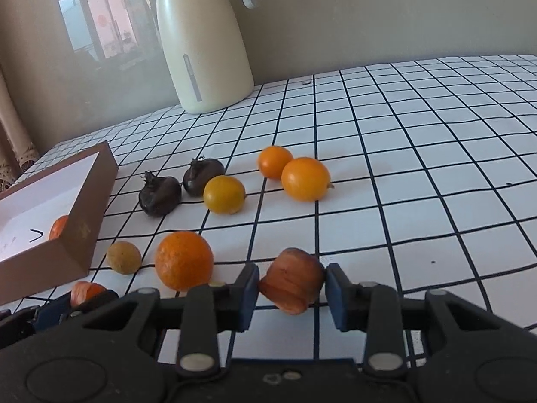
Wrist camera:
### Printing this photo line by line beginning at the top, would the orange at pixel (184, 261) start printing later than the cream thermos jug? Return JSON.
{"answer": "yes"}

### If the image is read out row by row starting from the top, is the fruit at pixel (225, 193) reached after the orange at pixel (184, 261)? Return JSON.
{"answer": "no"}

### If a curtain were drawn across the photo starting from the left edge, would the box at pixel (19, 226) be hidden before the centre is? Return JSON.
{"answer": "yes"}

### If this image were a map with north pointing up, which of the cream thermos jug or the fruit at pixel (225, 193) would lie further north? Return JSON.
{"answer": "the cream thermos jug"}

